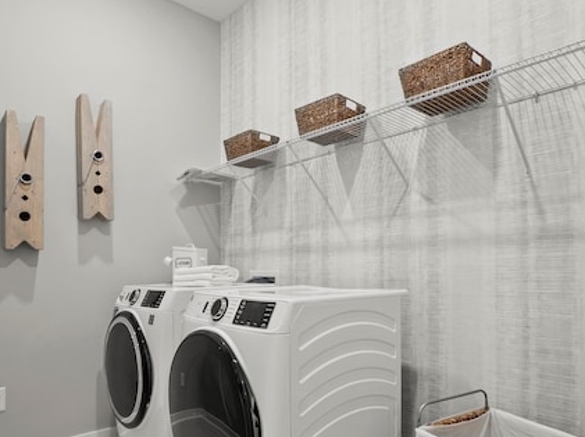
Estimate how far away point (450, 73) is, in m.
1.525
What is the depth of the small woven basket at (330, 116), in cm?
193.3
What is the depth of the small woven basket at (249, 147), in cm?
243.4
